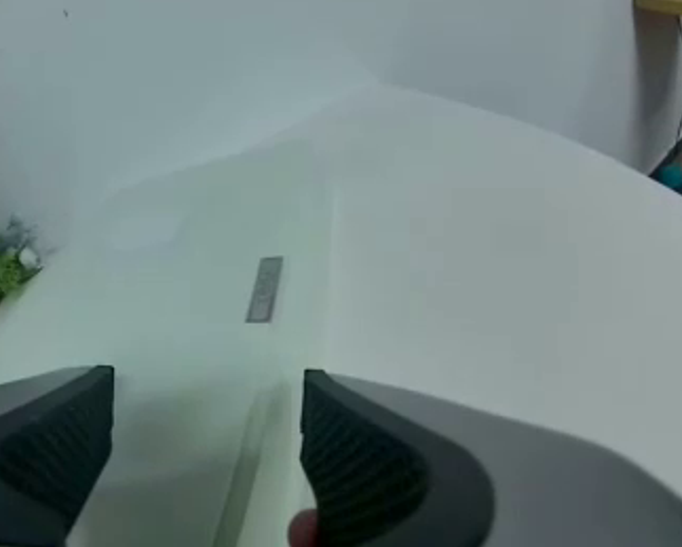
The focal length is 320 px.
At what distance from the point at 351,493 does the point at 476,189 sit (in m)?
0.222

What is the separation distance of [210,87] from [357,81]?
217 mm

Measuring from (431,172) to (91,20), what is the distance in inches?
16.42

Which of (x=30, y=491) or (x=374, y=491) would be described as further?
(x=374, y=491)

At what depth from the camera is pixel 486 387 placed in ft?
0.498

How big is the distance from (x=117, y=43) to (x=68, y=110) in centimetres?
11.4

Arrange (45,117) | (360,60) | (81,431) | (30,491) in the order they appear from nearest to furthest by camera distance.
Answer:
1. (30,491)
2. (81,431)
3. (45,117)
4. (360,60)

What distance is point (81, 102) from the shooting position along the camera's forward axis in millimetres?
272

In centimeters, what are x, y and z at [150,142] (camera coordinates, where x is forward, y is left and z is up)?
(34.9, 24.6, 17.6)

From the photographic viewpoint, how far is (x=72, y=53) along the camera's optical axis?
0.233m

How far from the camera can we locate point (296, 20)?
1.121ft

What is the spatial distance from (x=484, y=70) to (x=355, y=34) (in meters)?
0.265

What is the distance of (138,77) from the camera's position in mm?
292

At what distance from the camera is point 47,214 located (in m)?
0.331

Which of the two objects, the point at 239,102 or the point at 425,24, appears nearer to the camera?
the point at 239,102

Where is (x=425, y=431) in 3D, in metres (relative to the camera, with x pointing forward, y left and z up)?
(0.063, -0.017, -0.030)

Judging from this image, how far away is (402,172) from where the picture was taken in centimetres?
27.4

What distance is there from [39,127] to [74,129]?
5.4 cm

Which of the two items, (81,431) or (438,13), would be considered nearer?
(81,431)

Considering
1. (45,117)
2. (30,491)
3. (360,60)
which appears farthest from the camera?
(360,60)

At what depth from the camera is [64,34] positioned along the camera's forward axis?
213mm

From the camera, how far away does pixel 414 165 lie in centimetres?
27.9

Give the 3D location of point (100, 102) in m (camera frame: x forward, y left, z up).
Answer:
(0.285, 0.292, 0.219)
